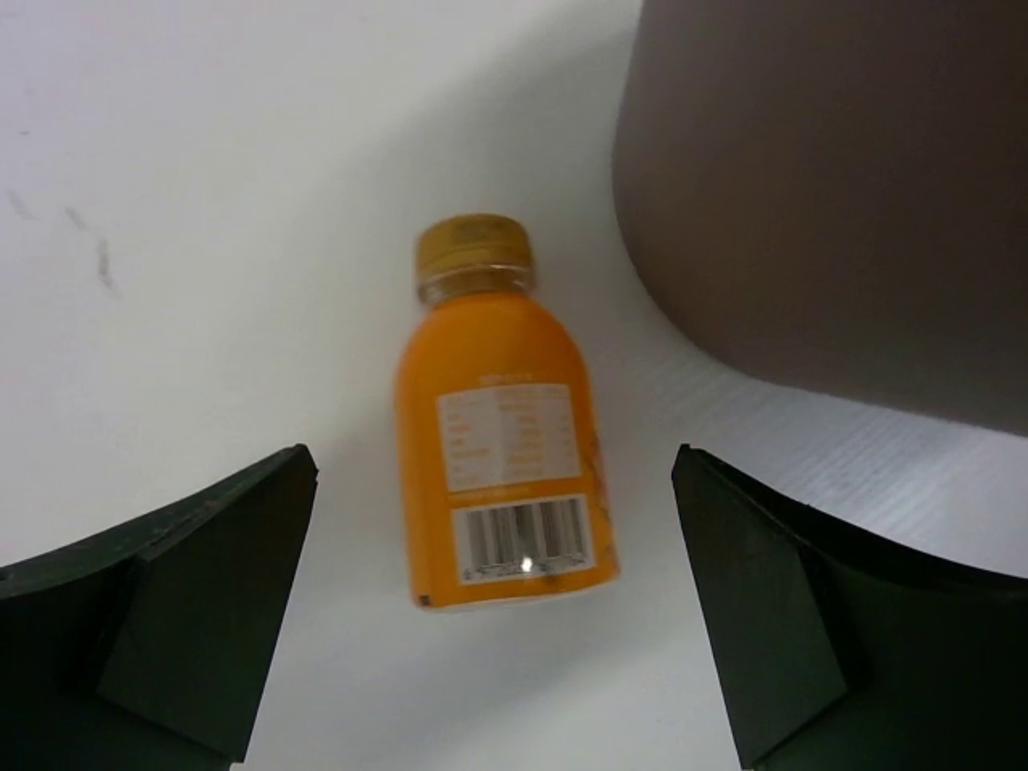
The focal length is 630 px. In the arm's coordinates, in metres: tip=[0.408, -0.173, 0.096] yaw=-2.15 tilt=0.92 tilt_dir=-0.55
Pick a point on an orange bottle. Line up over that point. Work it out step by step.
Orange bottle: pixel (501, 466)
Where the gripper would land: (497, 459)
Gap right in the picture ≈ 0.001 m
Gap up in the picture ≈ -0.002 m
Picture right, in the arm's axes = (cos(yaw), sin(yaw)) = (cos(-2.15), sin(-2.15)) = (-0.547, -0.837)
Picture up, in the arm's axes = (-sin(yaw), cos(yaw)) = (0.837, -0.547)
Move = gap right × picture right + gap up × picture up = 0.001 × (-0.547, -0.837) + (-0.002) × (0.837, -0.547) = (-0.002, 0.000) m
Target = tip + move = (0.408, -0.173) + (-0.002, 0.000) = (0.406, -0.173) m
Length of the move = √((-0.002)² + 0.000²) = 0.002 m
Lined up before moving (within 0.02 m)? 0.002 < 0.02, so yes
